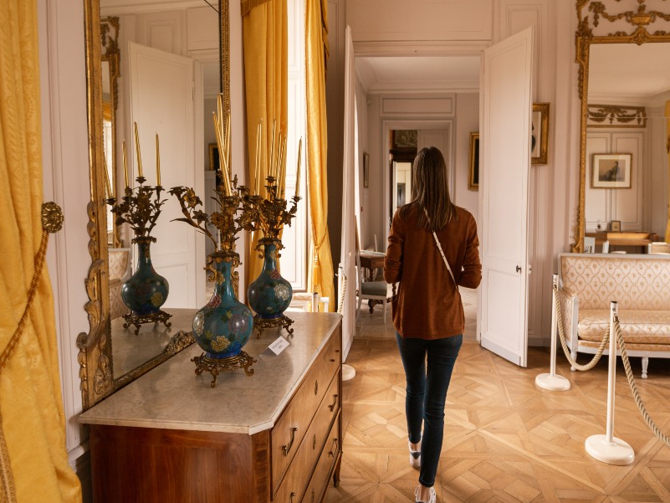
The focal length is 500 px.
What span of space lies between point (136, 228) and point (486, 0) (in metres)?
3.91

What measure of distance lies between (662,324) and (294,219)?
285 cm

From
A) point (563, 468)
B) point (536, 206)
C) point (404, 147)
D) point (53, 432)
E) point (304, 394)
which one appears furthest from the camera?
point (404, 147)

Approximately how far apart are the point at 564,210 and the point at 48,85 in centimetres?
412

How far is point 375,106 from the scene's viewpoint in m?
7.30

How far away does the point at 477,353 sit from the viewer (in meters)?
4.30

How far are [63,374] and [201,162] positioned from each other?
848 millimetres

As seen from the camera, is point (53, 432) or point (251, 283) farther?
point (251, 283)

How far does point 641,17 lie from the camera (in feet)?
13.1

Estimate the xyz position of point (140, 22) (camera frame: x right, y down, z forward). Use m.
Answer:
(-0.54, -0.65, 1.47)

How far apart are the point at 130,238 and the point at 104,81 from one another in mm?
433

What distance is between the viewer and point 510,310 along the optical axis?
13.2 feet

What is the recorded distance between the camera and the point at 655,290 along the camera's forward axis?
13.3 feet

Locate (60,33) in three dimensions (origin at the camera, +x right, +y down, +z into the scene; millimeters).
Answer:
(-611, -494, 1189)

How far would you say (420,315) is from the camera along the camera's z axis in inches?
77.2

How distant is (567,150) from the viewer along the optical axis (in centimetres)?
423

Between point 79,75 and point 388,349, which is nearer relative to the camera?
point 79,75

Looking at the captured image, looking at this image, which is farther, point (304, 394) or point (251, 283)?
point (251, 283)

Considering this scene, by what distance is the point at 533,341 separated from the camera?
4439 mm

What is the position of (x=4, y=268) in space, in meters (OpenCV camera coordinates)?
(-0.60, 0.03, 0.99)

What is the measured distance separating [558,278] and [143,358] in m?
3.16

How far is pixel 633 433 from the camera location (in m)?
2.75

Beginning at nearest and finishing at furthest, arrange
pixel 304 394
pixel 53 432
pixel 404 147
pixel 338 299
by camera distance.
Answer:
1. pixel 53 432
2. pixel 304 394
3. pixel 338 299
4. pixel 404 147
